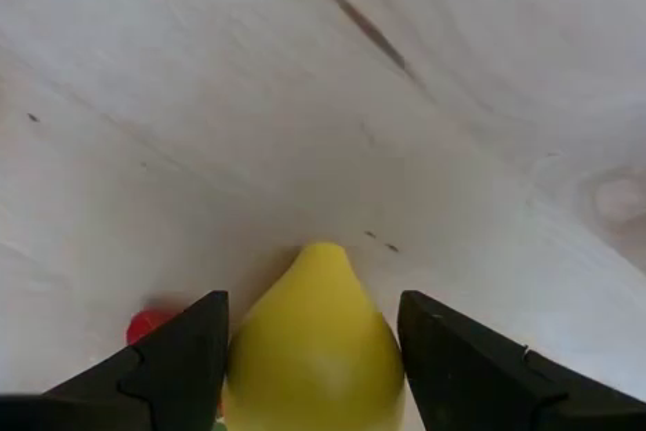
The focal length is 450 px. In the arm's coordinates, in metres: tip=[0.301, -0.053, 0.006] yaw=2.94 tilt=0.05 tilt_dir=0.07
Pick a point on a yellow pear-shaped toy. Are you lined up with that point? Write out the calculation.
Yellow pear-shaped toy: pixel (314, 361)
Going straight down, the gripper lands at: (317, 312)
Gap right in the image ≈ -0.002 m
Gap up in the image ≈ -0.002 m
Image right, in the arm's axes = (cos(yaw), sin(yaw)) = (cos(2.94), sin(2.94)) = (-0.980, 0.200)
Image up, in the arm's axes = (-sin(yaw), cos(yaw)) = (-0.200, -0.980)
Move = gap right × image right + gap up × image up = -0.002 × (-0.980, 0.200) + (-0.002) × (-0.200, -0.980) = (0.002, 0.002) m
New position = tip + move = (0.301, -0.053) + (0.002, 0.002) = (0.303, -0.051) m
Length of the move = √(0.002² + 0.002²) = 0.003 m
Lined up (within 0.02 m)? 0.003 < 0.02, so yes
